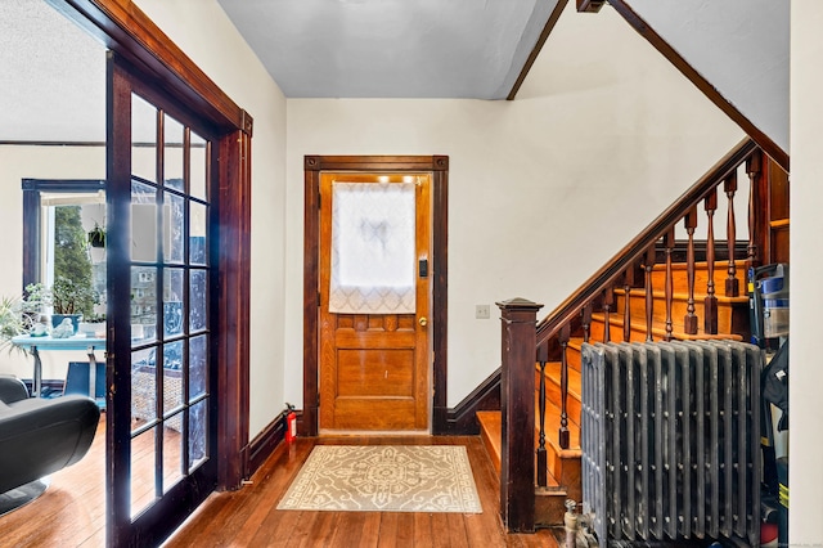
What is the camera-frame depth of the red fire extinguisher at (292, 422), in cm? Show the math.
Edge pixels: (291, 404), (291, 442)
Real size across the view ≈ 28.9 cm
Size in pixels = 442 − 404 = 38 px
Focal length ≈ 420 px
Depth = focal length × real size / size in pixels = 420 × 28.9 / 38 = 319.4 cm
